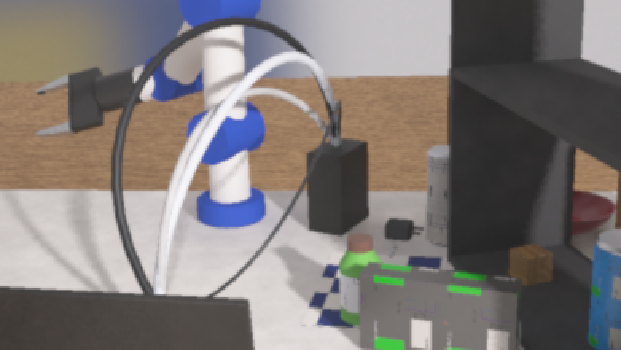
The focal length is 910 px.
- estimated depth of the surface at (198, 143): 1038 millimetres.
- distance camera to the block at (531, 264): 1116 millimetres.
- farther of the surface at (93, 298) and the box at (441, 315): The box at (441, 315).
